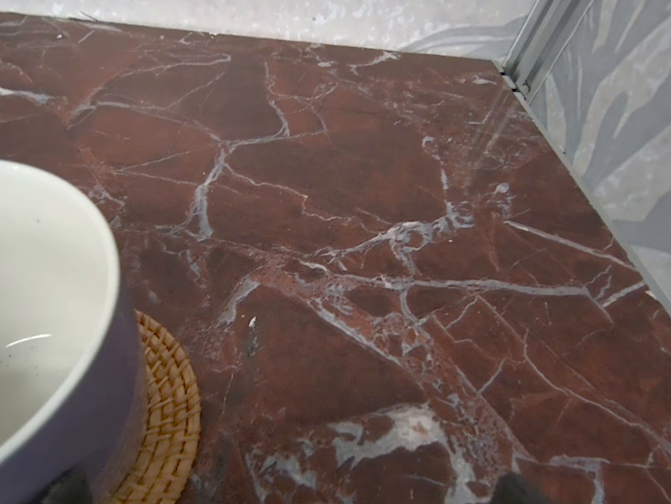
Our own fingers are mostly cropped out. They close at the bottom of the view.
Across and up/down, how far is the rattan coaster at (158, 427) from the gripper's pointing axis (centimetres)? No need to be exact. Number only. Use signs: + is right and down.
[-5, 4]
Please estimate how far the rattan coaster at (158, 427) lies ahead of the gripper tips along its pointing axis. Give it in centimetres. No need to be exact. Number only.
6
